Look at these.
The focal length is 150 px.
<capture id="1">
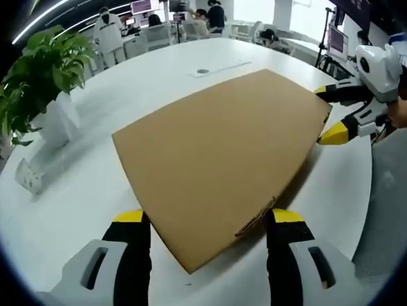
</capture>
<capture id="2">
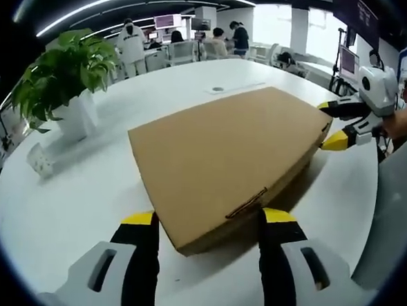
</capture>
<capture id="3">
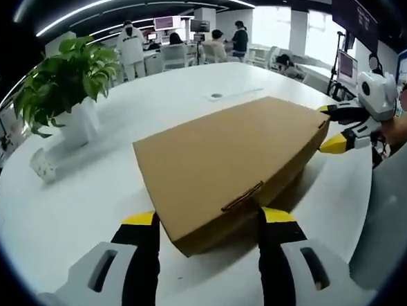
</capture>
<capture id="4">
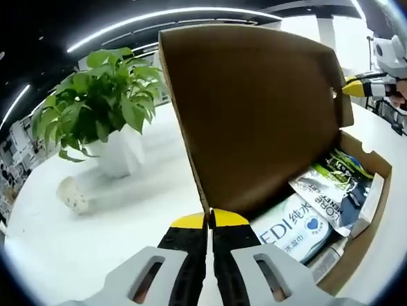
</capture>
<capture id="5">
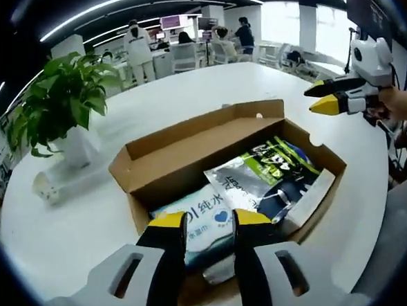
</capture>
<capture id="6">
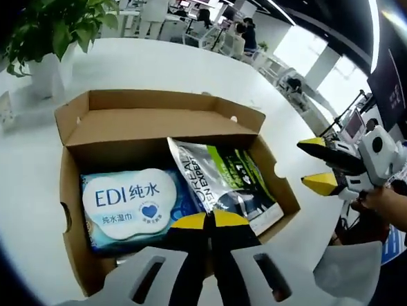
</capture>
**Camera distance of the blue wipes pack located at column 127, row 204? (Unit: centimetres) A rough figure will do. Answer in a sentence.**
Looking through the camera, the blue wipes pack located at column 127, row 204 is about 13 cm away.

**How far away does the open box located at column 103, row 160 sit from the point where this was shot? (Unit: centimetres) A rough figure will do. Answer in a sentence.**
The distance between the camera and the open box located at column 103, row 160 comes out to 15 cm.

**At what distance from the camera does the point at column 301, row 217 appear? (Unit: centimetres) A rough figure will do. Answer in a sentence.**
From the lens, the point at column 301, row 217 is about 29 cm away.

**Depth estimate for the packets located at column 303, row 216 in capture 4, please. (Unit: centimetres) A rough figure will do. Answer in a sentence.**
Looking through the camera, the packets located at column 303, row 216 in capture 4 is about 13 cm away.

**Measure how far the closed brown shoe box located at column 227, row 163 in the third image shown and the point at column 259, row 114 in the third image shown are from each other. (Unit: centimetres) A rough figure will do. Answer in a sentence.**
The real-world distance between the closed brown shoe box located at column 227, row 163 in the third image shown and the point at column 259, row 114 in the third image shown is approximately 12 cm.

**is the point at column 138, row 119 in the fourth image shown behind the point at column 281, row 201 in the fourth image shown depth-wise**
yes

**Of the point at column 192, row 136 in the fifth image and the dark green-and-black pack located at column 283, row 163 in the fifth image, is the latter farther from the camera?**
no

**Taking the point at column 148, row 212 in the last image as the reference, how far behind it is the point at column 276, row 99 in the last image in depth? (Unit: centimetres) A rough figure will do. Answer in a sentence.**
The extra depth of the point at column 276, row 99 in the last image over the point at column 148, row 212 in the last image is 59 cm.

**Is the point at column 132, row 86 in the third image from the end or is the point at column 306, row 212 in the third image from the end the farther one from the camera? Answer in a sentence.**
Depth comparison of the point at column 132, row 86 in the third image from the end and the point at column 306, row 212 in the third image from the end: the farther is the point at column 132, row 86 in the third image from the end.

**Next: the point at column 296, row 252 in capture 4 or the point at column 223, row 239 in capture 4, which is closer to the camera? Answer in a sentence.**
Of the point at column 296, row 252 in capture 4 and the point at column 223, row 239 in capture 4, the one in front from the camera's view is the point at column 223, row 239 in capture 4.

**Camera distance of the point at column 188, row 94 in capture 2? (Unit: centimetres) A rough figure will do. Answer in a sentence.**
The z-distance from the camera to the point at column 188, row 94 in capture 2 is 47 cm.

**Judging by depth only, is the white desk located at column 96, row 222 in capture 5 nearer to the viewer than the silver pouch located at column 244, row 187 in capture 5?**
no

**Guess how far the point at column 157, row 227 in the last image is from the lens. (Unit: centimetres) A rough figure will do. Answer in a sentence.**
Along the camera's viewing axis, the point at column 157, row 227 in the last image is 13 cm out.

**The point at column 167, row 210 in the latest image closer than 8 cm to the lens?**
no

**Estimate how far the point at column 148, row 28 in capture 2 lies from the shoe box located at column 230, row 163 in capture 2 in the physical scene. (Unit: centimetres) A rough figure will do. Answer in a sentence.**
The distance of the shoe box located at column 230, row 163 in capture 2 from the point at column 148, row 28 in capture 2 is about 682 cm.

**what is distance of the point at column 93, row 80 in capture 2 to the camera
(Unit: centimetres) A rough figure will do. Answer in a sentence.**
From the lens, the point at column 93, row 80 in capture 2 is about 22 cm away.

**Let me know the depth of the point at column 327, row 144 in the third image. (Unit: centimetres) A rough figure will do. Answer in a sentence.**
The point at column 327, row 144 in the third image is at a depth of 16 cm.

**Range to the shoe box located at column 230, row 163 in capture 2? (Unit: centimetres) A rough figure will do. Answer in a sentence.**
Looking through the camera, the shoe box located at column 230, row 163 in capture 2 is about 12 cm away.

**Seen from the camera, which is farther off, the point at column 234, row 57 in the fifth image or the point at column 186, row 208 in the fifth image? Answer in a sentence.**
Between the point at column 234, row 57 in the fifth image and the point at column 186, row 208 in the fifth image, the greater distance from the camera belongs to the point at column 234, row 57 in the fifth image.

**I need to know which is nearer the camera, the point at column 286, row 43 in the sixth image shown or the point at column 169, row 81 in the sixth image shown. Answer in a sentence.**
For the point at column 286, row 43 in the sixth image shown versus the point at column 169, row 81 in the sixth image shown, closer to the camera is the point at column 169, row 81 in the sixth image shown.

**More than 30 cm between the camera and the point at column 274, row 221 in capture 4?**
no

